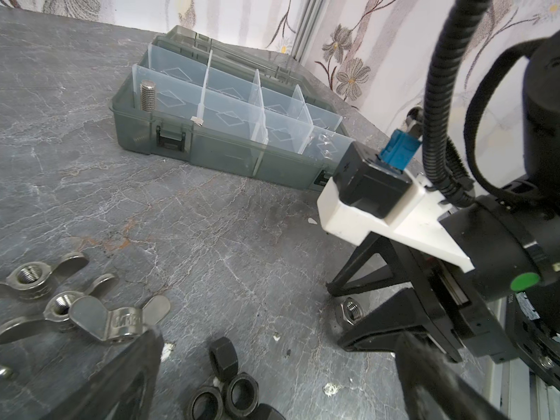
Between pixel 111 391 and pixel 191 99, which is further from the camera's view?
pixel 191 99

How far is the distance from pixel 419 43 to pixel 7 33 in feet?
2.46

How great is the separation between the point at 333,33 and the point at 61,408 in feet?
2.80

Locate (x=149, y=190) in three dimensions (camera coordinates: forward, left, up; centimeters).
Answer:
(22.0, 12.4, 1.7)

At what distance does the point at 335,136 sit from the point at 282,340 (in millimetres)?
253

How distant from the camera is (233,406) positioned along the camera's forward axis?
0.14m

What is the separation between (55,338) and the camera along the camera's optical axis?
136 mm

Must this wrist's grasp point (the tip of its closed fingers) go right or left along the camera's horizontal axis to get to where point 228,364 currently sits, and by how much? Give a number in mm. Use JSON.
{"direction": "left", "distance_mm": 30}

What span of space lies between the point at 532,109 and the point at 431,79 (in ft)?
0.20

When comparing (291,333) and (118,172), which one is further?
(118,172)

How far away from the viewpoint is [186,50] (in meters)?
0.34

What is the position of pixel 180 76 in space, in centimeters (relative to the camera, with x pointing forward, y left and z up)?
(30.5, 13.2, 16.5)

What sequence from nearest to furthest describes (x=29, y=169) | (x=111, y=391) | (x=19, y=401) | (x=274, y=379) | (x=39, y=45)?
(x=111, y=391), (x=19, y=401), (x=274, y=379), (x=29, y=169), (x=39, y=45)

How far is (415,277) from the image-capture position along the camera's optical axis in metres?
0.15

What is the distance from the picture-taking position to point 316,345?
19.3cm

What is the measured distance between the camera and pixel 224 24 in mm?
567

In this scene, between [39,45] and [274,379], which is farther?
[39,45]

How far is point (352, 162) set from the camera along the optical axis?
12.4 centimetres

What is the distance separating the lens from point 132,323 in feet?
0.47

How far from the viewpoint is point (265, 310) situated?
19.4cm

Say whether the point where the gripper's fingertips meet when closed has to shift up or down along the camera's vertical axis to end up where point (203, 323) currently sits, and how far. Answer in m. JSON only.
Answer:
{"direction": "down", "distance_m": 0.028}

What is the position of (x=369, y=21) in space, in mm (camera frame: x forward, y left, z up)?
(622, -236, 470)

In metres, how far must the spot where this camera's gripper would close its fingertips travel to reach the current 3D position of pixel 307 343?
0.11

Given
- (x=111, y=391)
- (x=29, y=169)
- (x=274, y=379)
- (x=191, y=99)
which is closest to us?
(x=111, y=391)

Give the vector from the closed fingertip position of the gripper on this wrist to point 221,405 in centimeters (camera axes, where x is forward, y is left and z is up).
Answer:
(4.0, 3.2, -5.6)

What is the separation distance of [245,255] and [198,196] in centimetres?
7.6

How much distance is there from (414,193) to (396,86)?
640mm
